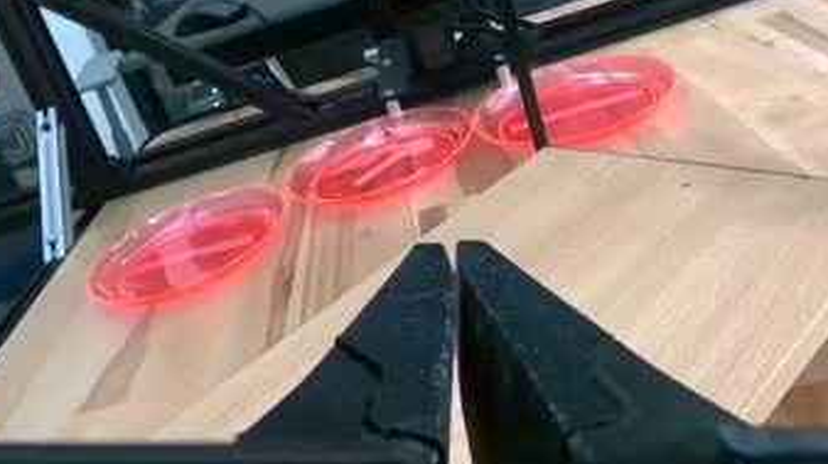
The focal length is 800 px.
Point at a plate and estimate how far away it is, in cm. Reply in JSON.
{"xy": [195, 244], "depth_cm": 62.3}
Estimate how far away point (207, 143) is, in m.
0.82
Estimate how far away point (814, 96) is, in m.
0.52
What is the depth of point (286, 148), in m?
0.77
